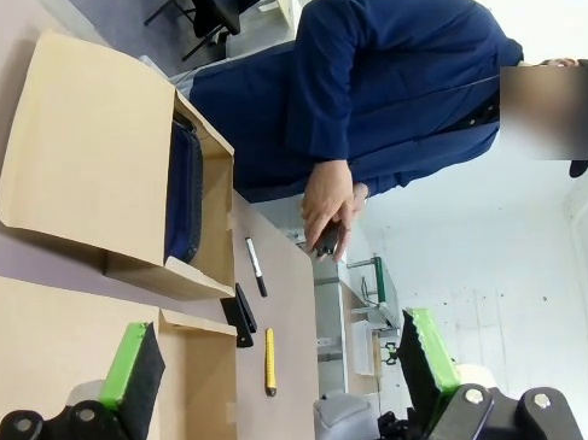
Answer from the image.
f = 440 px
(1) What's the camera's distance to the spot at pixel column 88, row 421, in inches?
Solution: approximately 3.4 inches
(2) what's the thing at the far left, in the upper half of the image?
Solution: It's an open cardboard box with a dark blue item inside.
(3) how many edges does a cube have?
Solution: 12 edges
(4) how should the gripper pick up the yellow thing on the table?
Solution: Close the jaws across its narrow width near the middle, and lift it gently.
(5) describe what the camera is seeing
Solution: A sideways view of a person in dark blue clothes standing at a table with open cardboard boxes and a few small items, with green-and-black gripper fingers in the foreground.
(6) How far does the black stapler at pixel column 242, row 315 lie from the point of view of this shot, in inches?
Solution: approximately 30.2 inches
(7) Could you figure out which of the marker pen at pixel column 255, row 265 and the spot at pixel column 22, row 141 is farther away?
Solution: the marker pen at pixel column 255, row 265
